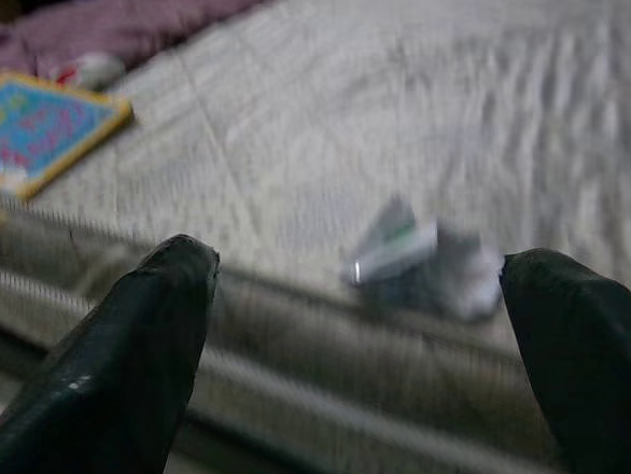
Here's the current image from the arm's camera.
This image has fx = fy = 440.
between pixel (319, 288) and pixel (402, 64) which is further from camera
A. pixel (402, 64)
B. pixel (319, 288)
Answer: A.
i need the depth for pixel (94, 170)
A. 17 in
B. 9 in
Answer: A.
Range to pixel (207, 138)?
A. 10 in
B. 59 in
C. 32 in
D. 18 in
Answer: D.
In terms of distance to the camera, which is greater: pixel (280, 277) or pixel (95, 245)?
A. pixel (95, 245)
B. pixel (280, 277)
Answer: A.
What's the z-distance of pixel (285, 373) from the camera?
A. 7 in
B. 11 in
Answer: B.
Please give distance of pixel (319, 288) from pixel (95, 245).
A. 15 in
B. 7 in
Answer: B.
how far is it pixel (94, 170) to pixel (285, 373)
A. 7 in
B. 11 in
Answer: B.
